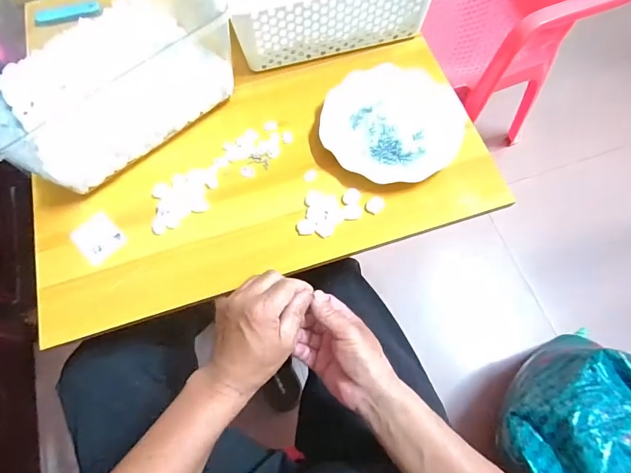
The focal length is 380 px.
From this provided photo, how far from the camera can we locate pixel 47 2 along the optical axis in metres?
0.634

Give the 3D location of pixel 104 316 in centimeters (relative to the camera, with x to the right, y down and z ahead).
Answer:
(-24.8, 9.4, 44.6)

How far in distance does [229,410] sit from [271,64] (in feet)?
1.506

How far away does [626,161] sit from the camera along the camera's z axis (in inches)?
52.60

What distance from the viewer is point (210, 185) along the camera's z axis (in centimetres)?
50.2

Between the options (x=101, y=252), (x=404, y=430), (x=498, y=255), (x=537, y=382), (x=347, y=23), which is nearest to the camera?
(x=404, y=430)

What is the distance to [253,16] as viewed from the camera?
1.547ft

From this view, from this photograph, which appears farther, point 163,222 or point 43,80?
point 43,80

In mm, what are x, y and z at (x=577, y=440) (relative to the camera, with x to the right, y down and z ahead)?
(401, 312, 583)

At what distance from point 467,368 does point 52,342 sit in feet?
3.553

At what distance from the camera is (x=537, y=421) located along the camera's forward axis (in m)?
0.629

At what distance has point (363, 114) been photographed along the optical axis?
533 millimetres

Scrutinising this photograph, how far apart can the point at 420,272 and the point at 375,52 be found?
2.717ft

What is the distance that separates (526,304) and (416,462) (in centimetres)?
79.1

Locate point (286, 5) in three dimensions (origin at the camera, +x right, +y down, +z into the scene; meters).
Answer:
(-0.035, -0.287, 0.473)

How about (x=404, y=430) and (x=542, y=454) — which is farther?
(x=542, y=454)

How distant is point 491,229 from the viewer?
3.503ft

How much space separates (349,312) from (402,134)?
0.832ft

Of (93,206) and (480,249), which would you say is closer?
(93,206)

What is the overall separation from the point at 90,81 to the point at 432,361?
1.169 metres

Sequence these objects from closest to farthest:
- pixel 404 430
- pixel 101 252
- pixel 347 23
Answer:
pixel 404 430 → pixel 101 252 → pixel 347 23

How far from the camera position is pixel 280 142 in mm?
521

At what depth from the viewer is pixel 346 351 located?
1.252ft
